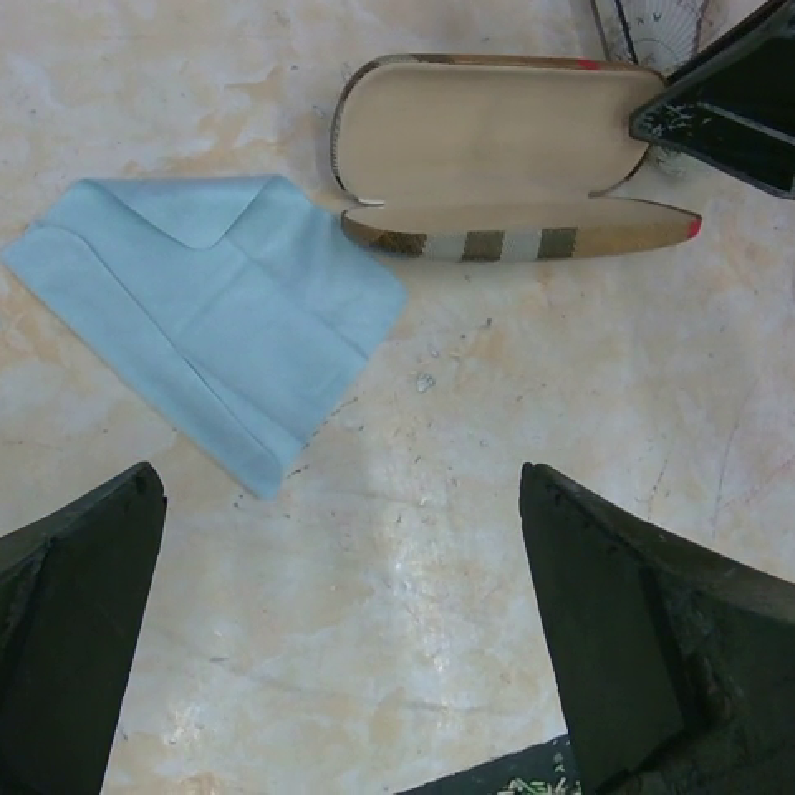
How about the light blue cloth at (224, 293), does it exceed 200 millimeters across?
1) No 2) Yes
1) No
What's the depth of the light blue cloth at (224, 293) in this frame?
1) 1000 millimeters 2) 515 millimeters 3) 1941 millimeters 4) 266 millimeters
4) 266 millimeters
